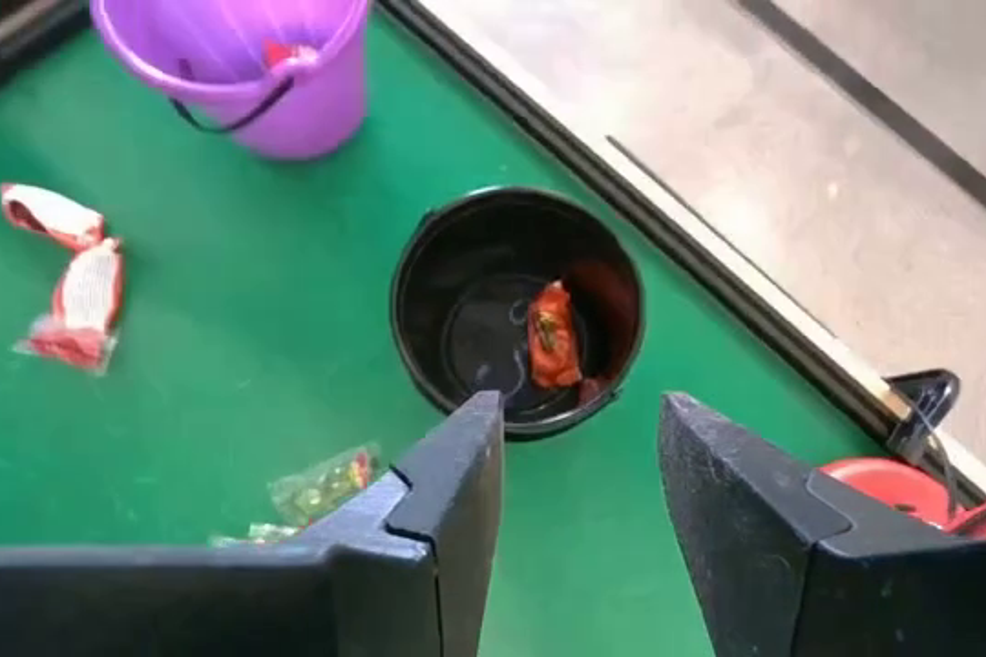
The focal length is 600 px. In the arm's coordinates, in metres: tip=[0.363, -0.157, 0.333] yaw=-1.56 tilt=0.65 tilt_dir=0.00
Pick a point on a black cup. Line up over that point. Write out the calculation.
Black cup: at (512, 238)
Spot straight below the gripper: (552, 481)
Gap right in the image ≈ -0.028 m
Gap up in the image ≈ 0.159 m
Image right, in the arm's axes = (cos(yaw), sin(yaw)) = (cos(-1.56), sin(-1.56)) = (0.011, -1.000)
Image up, in the arm's axes = (-sin(yaw), cos(yaw)) = (1.000, 0.011)
Move = gap right * image right + gap up * image up = -0.028 * (0.011, -1.000) + 0.159 * (1.000, 0.011) = (0.159, 0.030) m
Target = tip + move = (0.363, -0.157) + (0.159, 0.030) = (0.522, -0.127) m
Length of the move = sqrt(0.159^2 + 0.030^2) = 0.162 m
Lined up to begin with (within 0.02 m)? 0.162 >= 0.02, so no
